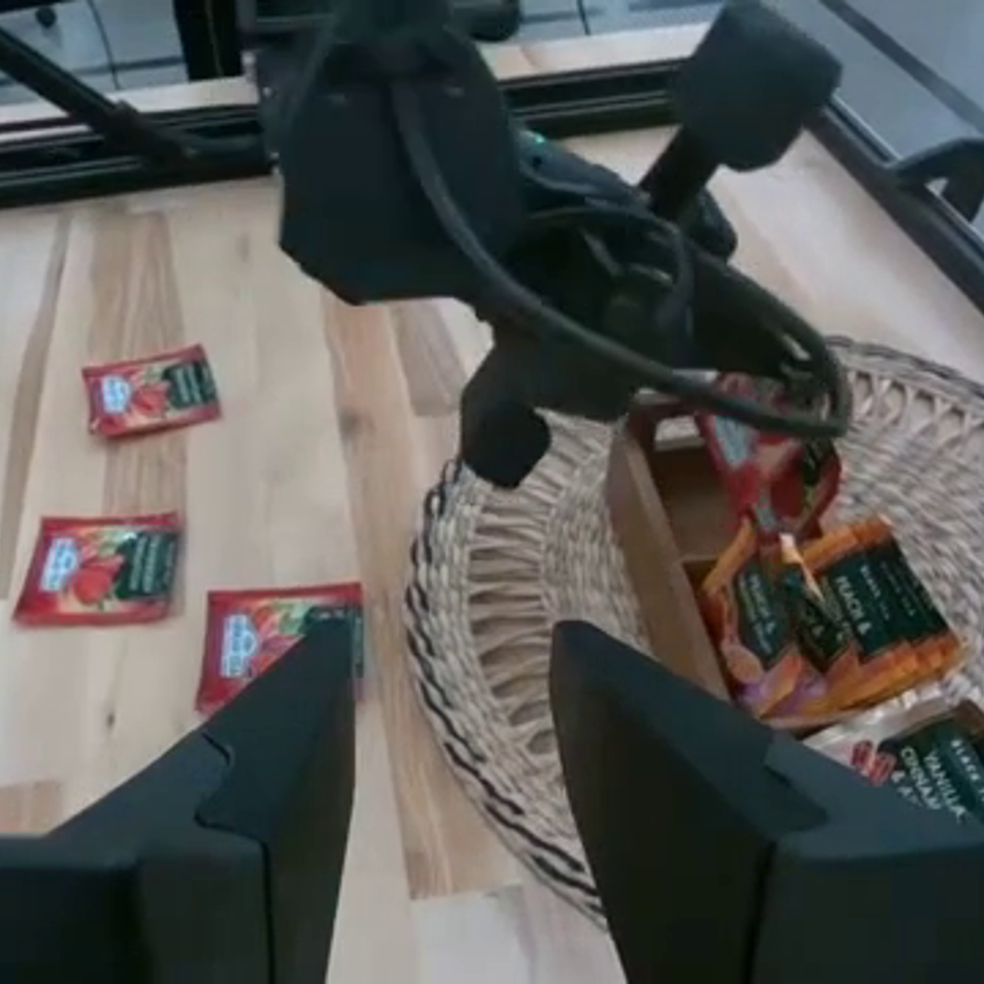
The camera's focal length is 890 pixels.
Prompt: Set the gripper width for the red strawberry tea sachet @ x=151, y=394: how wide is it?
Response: 7.4 centimeters

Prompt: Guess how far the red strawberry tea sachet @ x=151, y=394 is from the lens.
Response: 53.3 centimeters

